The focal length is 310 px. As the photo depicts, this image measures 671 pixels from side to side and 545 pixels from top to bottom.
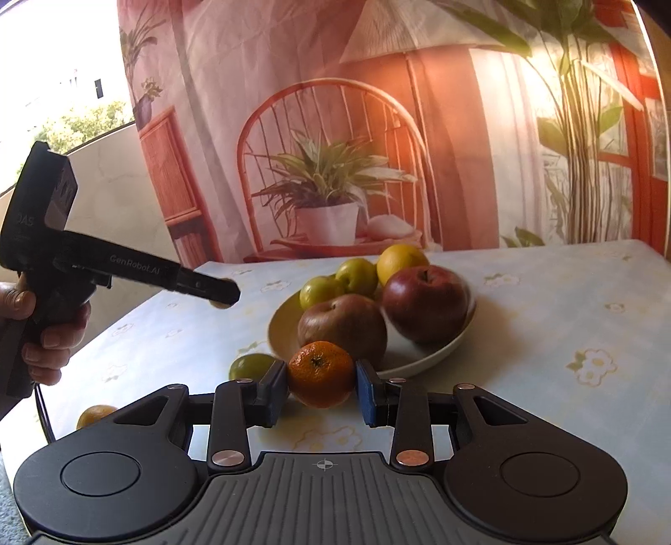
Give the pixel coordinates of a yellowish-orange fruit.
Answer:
(94, 414)

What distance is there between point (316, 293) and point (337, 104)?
14.66 inches

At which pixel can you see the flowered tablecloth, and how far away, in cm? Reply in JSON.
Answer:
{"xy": [545, 318], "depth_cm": 23.0}

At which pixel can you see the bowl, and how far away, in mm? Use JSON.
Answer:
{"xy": [436, 354], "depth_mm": 198}

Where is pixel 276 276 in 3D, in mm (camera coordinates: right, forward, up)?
(-72, 493, 25)

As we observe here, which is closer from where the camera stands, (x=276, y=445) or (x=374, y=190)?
(x=276, y=445)

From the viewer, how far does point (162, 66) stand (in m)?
0.56

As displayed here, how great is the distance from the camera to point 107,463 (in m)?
0.05

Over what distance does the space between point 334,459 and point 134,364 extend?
37.2 cm

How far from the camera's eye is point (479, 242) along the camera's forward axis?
1.680 ft

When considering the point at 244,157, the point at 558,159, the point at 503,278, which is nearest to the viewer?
the point at 503,278

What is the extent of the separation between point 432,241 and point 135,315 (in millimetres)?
556

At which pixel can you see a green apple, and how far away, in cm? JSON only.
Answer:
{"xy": [251, 364], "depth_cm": 21.0}

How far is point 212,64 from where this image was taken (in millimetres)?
518

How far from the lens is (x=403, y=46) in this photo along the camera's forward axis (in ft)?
1.26

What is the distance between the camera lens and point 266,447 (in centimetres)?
19.3

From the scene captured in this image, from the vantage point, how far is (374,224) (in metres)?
0.57

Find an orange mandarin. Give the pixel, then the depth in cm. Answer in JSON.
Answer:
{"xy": [320, 372], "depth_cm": 12.4}

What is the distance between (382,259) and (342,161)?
29.8 centimetres

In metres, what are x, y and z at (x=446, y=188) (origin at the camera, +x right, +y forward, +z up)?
(0.212, 0.487, 0.177)

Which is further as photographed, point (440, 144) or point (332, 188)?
point (332, 188)

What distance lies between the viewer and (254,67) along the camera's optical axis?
0.49 m
